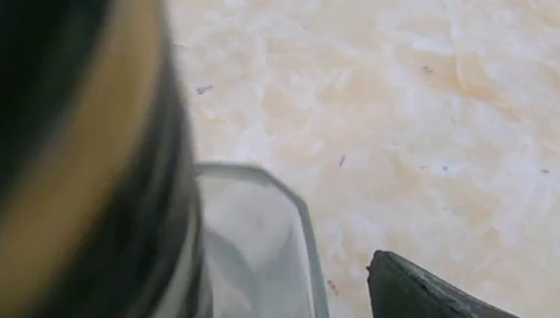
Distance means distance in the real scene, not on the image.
point-to-point distance pixel x=176, y=111–pixel x=556, y=274: 22cm
camera-to-pixel x=176, y=111 distance: 33cm
real distance pixel x=426, y=303 to pixel x=391, y=301: 2cm
farther from lens, pixel x=556, y=274 or pixel x=426, y=303: Pixel x=556, y=274
farther one between pixel x=386, y=126 and pixel x=391, y=301: Pixel x=386, y=126
pixel x=341, y=115 depth from viewpoint: 35cm
